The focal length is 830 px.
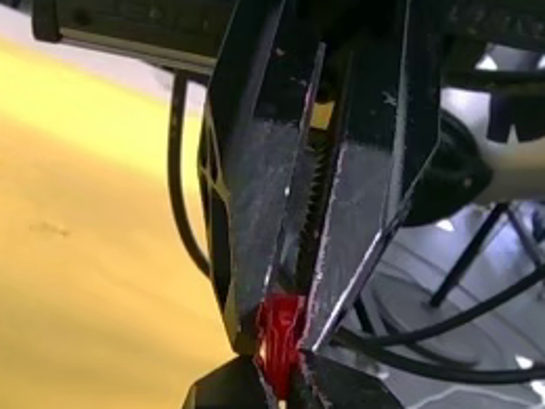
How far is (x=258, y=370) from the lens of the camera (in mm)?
86

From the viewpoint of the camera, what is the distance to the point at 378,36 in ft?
0.447

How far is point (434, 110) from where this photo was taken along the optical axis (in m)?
0.127

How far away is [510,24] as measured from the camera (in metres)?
0.149

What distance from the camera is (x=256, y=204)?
11.1 centimetres

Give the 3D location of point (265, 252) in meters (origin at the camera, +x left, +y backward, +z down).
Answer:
(0.001, -0.109, 0.006)

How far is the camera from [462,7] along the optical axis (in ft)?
0.482

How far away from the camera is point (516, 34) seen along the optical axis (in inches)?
5.93

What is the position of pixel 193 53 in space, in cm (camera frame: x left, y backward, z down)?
(1.7, -17.3, -3.1)

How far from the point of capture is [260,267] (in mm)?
107

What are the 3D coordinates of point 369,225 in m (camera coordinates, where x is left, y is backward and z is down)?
(-0.012, -0.111, 0.003)

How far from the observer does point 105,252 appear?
0.392 meters
